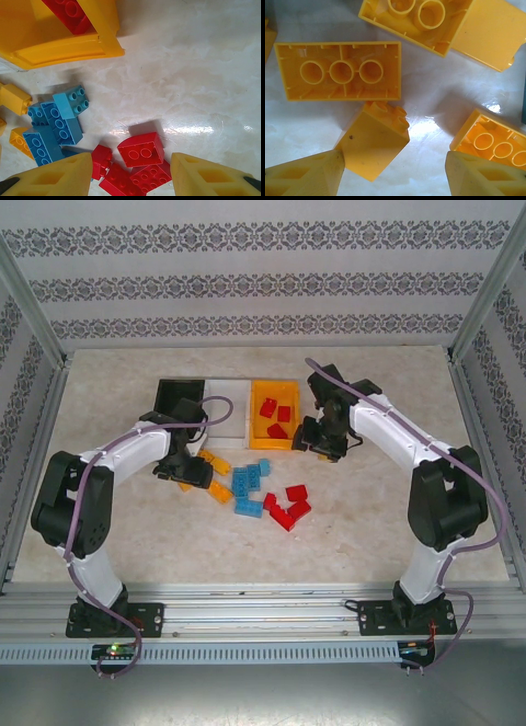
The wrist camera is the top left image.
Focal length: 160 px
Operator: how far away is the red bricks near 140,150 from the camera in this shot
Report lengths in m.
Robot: 0.188 meters
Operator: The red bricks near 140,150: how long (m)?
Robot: 0.052 meters
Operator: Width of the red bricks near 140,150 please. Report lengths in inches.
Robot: 1.4 inches
